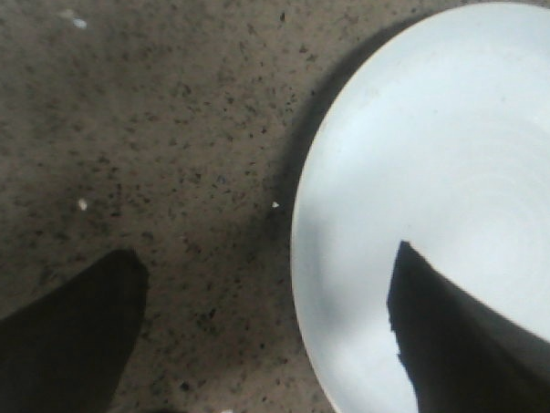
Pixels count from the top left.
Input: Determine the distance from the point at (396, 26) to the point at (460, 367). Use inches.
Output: Roughly 5.4 in.
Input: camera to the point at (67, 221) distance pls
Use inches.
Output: Roughly 5.7 in.
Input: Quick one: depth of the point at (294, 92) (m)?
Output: Roughly 0.164 m.
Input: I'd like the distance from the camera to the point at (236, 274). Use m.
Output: Roughly 0.158 m.
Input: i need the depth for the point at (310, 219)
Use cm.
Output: Roughly 15.1 cm.
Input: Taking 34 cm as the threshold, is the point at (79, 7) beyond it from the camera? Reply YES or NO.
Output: NO.
